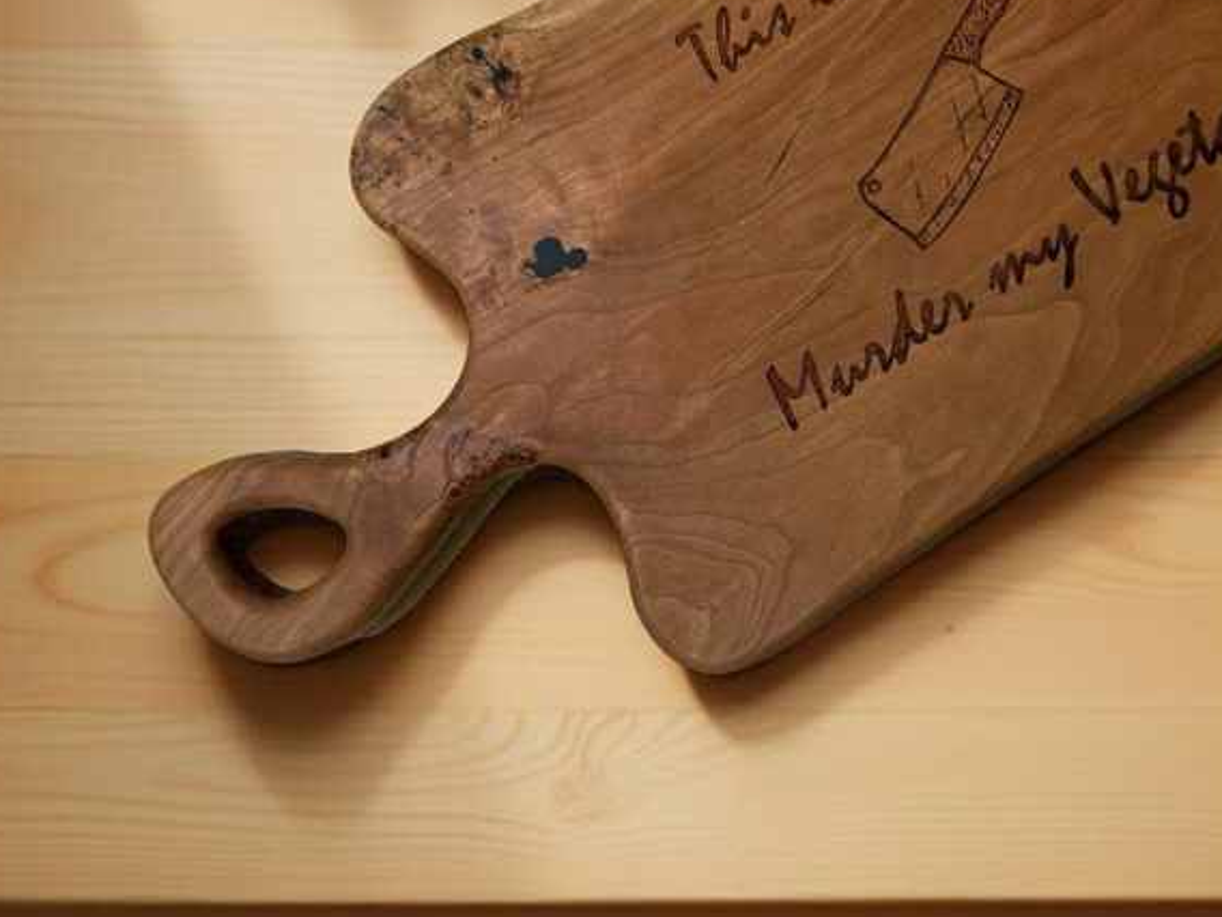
Query: How far is the cutting board handle from where the picture was taken (mm)? Roughly is fine.
Result: 897 millimeters
Query: What's the z-distance of point (480, 797) from the camera (mm)? Roughly is fine.
Result: 892 millimeters
Query: In the actual world, point (541, 7) is how far from the cutting board handle at pixel (345, 491) (mm)? Roughly is fine.
Result: 146 millimeters
Query: camera to the live edge cutting board at pixel (913, 156) distance pls
I need it in mm. Roughly is fine.
Result: 917 millimeters
Query: distance camera point (541, 7)
I need it in mm. Roughly is fine.
Result: 938 millimeters
